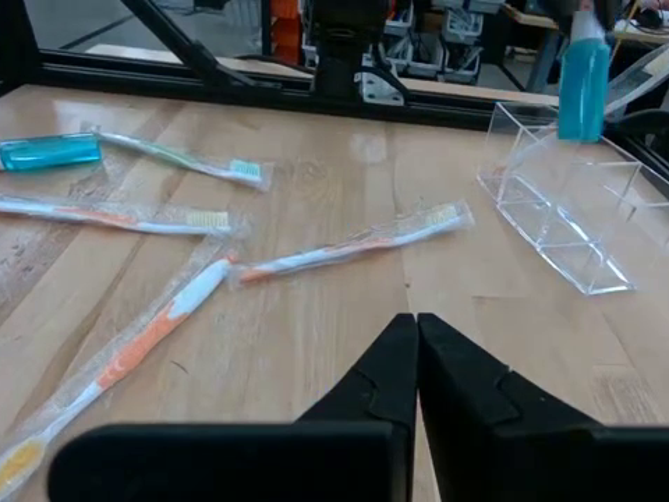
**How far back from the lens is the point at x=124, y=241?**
It's 33.0 cm away.

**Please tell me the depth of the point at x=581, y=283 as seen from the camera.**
About 32.8 cm from the camera.

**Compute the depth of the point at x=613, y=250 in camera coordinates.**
It's roughly 36.7 cm from the lens.

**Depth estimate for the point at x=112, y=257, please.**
Estimated at 31.7 cm.

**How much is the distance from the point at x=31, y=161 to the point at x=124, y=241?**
approx 13.2 cm

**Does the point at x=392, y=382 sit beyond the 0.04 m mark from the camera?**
Yes

